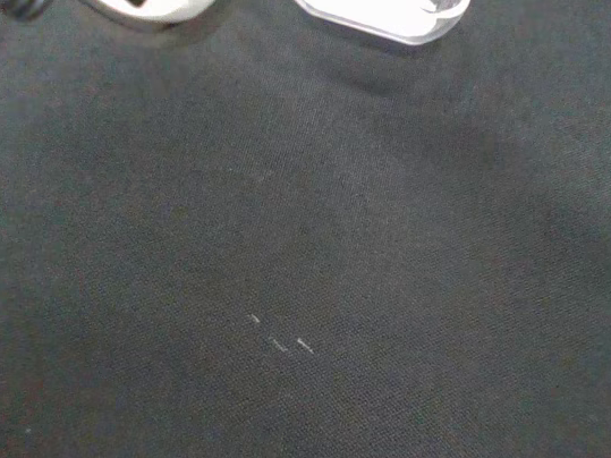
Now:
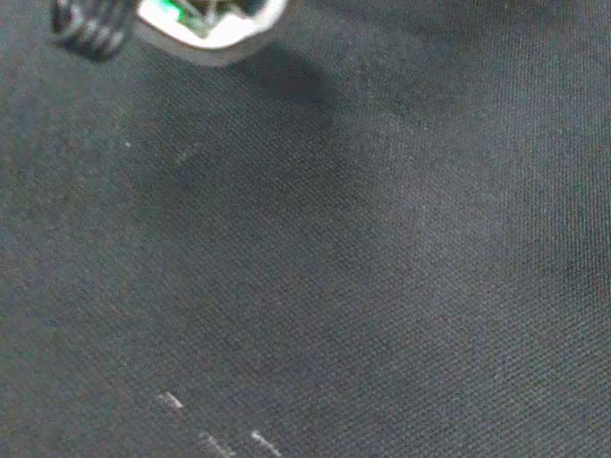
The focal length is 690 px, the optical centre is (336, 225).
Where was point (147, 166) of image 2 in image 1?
[242, 183]
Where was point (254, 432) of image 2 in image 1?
[298, 339]
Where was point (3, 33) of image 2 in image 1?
[159, 97]
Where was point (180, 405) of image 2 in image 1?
[258, 321]
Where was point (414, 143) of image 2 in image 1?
[404, 177]
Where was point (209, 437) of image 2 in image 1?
[273, 339]
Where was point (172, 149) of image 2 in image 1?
[257, 173]
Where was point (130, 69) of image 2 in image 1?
[233, 123]
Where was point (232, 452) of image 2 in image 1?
[286, 349]
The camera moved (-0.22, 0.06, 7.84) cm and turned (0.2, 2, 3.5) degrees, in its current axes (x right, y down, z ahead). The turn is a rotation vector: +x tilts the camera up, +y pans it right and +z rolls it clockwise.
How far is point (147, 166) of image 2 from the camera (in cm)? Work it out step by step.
Same point in image 1: (242, 183)
Lens distortion: small
With the camera's turn undone = (242, 183) rotated by (-0.2, -2, -3.5) degrees = (215, 192)
Disparity in x = 215 - 147 = 68 px
Pixels from centre = 215 - 336 = -121 px
Depth = (focal length × move right - pixels from centre × move ahead) / disparity = (690 × (-0.22) - (-121) × 7.84) / 68 = (-151.8 - (-948.64)) / 68 = 796.84 / 68 = 11.7 cm
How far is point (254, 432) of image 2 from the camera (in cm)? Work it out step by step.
Same point in image 1: (298, 339)
Lens distortion: small
With the camera's turn undone = (298, 339) rotated by (-0.2, -2, -3.5) degrees = (281, 345)
Disparity in y = 345 - 432 = -87 px
Pixels from centre = 345 - 225 = 120 px
Depth = (focal length × move down - pixels from centre × move ahead) / disparity = (690 × 0.06 - 120 × 7.84) / (-87) = (41.4 - 940.8) / (-87) = -899.4 / (-87) = 10.3 cm
